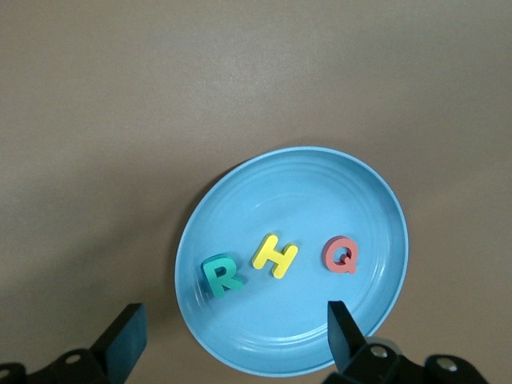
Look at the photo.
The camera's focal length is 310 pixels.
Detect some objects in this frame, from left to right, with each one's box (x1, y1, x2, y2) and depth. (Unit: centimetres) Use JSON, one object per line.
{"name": "blue plate", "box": [175, 146, 408, 377], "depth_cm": 26.1}
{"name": "teal letter R", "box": [202, 254, 243, 298], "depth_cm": 25.7}
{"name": "yellow letter H", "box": [252, 234, 298, 278], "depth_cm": 25.8}

